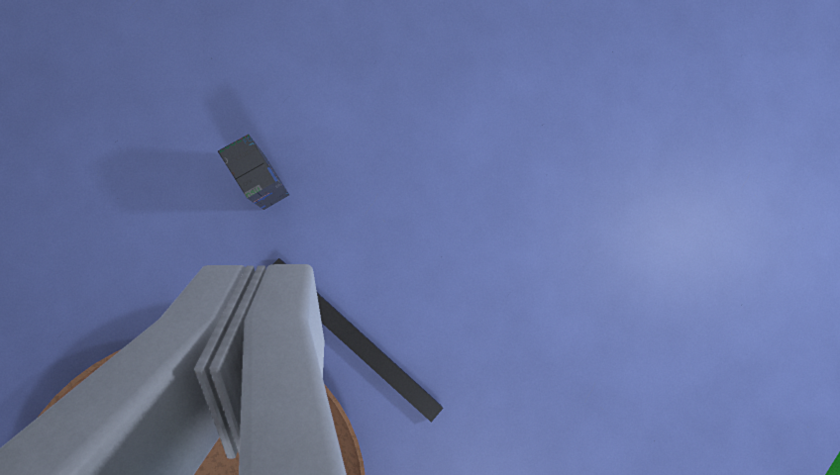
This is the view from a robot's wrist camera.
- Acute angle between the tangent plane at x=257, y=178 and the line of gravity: 90°
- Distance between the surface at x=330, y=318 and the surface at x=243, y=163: 0.12 meters
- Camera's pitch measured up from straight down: 9°
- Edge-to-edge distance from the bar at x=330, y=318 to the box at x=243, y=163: 0.04 meters
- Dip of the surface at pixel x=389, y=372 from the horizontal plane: 0°
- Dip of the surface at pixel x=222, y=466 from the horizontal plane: 0°
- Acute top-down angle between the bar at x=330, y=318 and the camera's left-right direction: 43°
